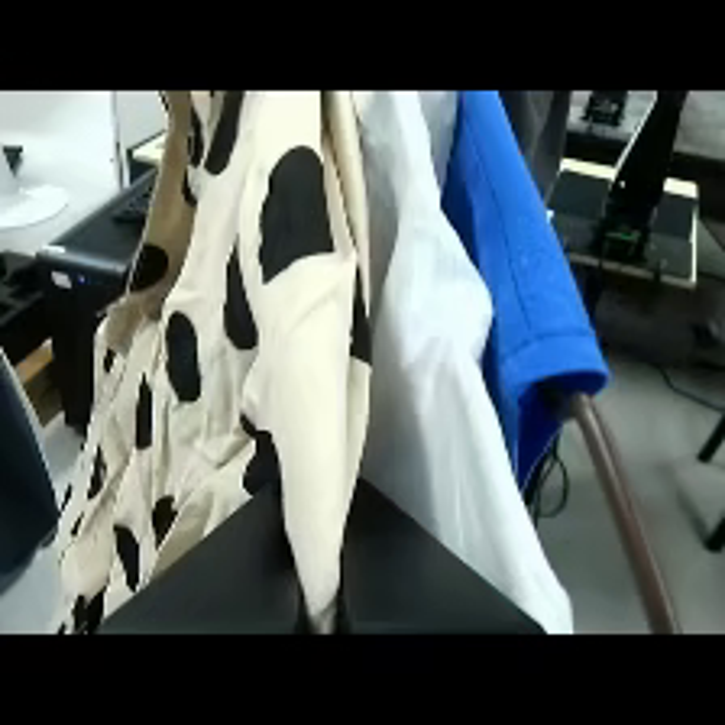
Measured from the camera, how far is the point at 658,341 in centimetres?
223.0

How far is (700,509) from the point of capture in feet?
5.621

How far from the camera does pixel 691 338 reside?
224.4cm

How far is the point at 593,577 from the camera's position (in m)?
1.556

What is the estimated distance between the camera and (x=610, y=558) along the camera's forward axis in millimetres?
1602

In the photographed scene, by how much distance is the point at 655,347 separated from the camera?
2214mm
